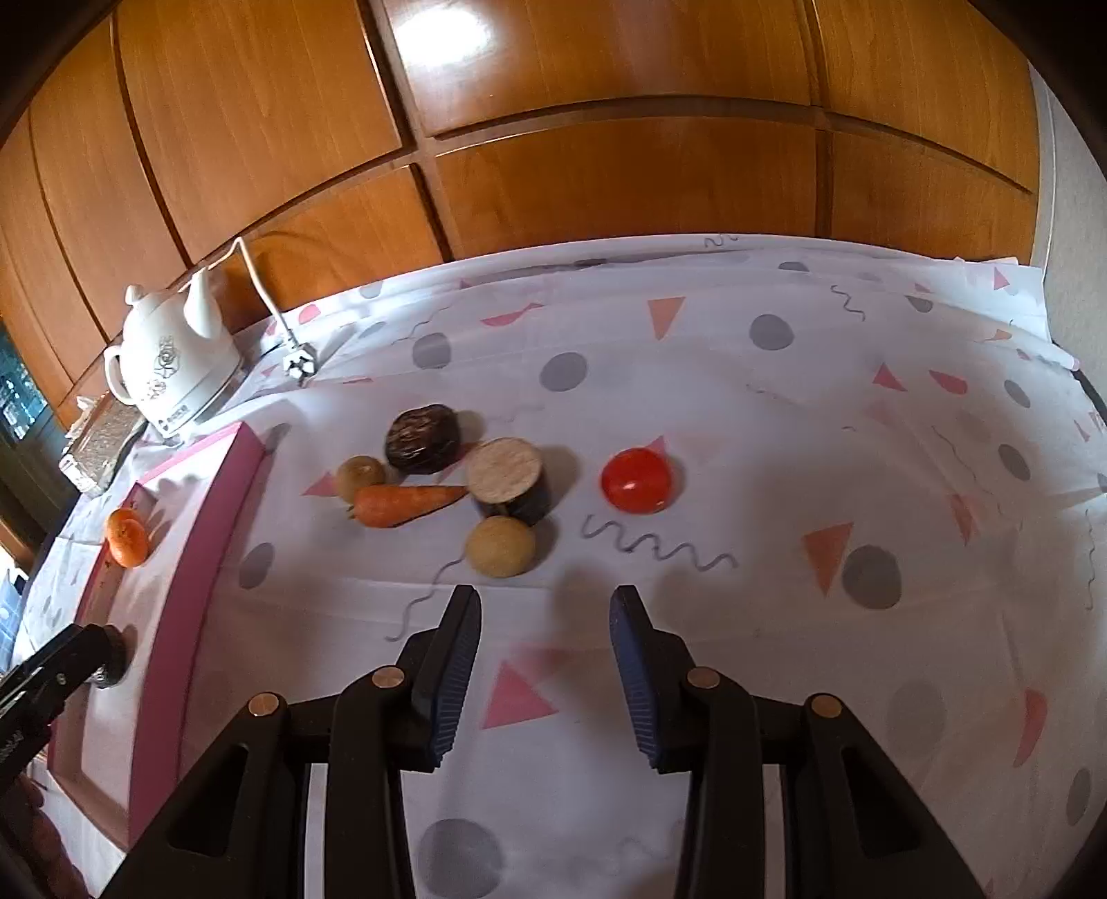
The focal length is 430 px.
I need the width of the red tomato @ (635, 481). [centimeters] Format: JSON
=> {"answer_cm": 3.2}
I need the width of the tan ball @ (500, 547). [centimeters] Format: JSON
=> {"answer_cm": 2.8}
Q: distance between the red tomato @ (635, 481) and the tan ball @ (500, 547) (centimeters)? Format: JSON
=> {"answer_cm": 6.0}
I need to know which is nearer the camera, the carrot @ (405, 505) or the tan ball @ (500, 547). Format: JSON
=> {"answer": "tan ball"}
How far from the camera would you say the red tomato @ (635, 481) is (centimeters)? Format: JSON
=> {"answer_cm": 17.1}
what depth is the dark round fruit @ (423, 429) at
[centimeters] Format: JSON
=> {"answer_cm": 21.5}
